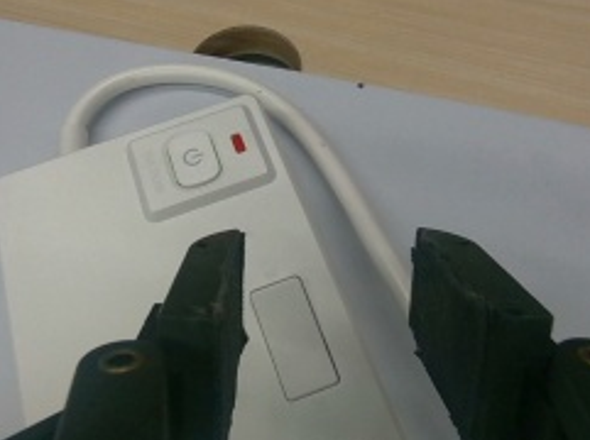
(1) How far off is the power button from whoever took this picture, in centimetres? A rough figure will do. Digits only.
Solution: 16
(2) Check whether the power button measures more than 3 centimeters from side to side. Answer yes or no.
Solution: no
